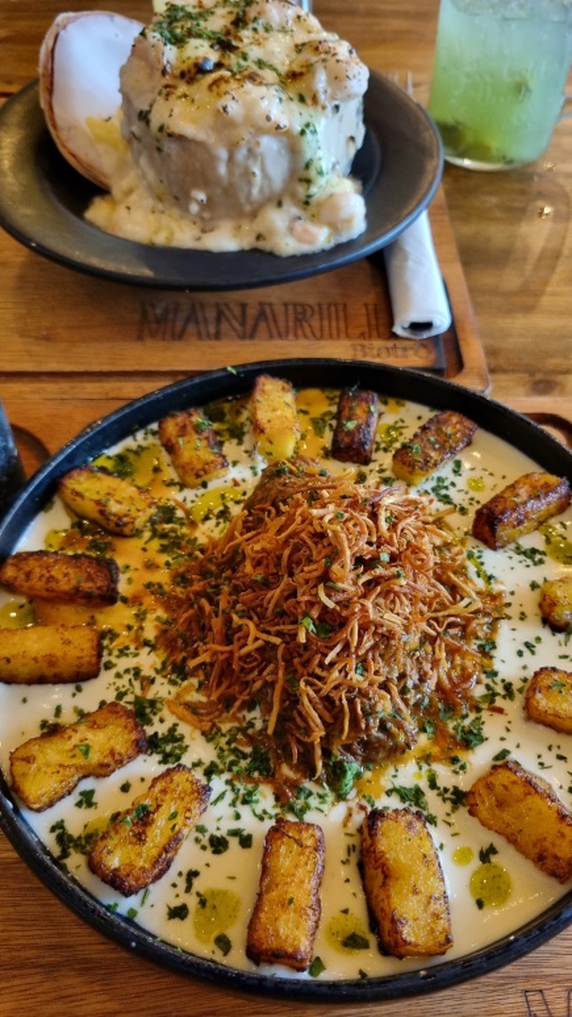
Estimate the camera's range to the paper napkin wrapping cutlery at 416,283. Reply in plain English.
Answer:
Depth: 710 millimetres.
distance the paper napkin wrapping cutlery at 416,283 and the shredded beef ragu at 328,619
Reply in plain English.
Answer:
Looks like 295 millimetres.
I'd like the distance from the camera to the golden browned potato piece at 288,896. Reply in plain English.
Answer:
436 millimetres or so.
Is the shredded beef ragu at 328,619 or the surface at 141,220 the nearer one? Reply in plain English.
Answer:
Looks like the shredded beef ragu at 328,619.
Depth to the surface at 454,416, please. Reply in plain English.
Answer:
I'd estimate 596 millimetres.
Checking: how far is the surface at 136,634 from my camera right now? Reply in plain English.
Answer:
I'd estimate 523 millimetres.
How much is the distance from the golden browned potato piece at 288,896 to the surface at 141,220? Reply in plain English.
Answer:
Around 441 millimetres.
